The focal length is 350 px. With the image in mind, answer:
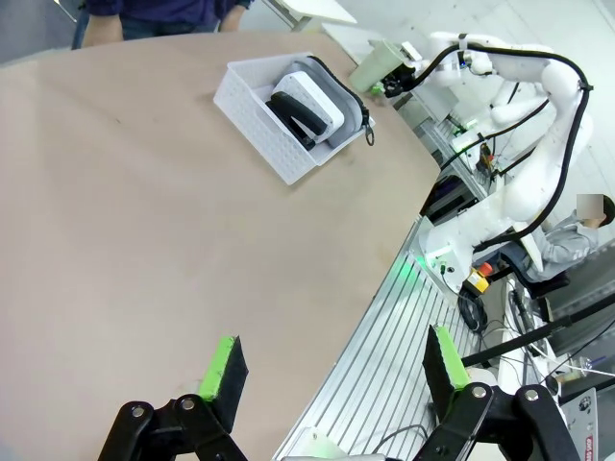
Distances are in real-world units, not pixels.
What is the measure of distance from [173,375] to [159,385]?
0.019 m

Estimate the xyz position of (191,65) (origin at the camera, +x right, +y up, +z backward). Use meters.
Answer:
(-0.219, 0.325, -0.535)

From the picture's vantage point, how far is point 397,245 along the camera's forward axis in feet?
2.225

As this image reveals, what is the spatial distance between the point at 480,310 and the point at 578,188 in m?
3.146

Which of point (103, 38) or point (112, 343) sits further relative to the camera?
point (103, 38)

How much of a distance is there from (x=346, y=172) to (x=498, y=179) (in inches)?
100.76

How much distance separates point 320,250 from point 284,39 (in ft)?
2.137

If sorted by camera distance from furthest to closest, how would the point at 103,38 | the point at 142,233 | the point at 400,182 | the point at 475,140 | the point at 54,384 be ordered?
the point at 475,140
the point at 400,182
the point at 103,38
the point at 142,233
the point at 54,384

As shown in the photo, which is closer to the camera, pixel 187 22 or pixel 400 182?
pixel 187 22

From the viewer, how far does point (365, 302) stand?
53.8 cm

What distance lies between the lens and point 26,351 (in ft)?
0.729

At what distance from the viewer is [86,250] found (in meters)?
0.302

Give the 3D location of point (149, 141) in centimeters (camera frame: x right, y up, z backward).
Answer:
(-21.9, 14.1, -41.1)

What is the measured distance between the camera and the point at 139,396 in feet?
0.908

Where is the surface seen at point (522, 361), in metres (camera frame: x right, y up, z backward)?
(0.668, -0.365, -0.938)

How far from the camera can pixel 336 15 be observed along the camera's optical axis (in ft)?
4.596

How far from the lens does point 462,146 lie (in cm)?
221.7

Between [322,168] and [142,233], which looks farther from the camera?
[322,168]

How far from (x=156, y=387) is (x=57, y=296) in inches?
5.13

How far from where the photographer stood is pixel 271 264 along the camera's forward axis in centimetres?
45.3

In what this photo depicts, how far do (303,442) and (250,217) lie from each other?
363 mm

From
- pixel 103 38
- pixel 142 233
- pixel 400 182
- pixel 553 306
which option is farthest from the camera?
pixel 553 306

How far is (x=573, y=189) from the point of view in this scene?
9.966 ft
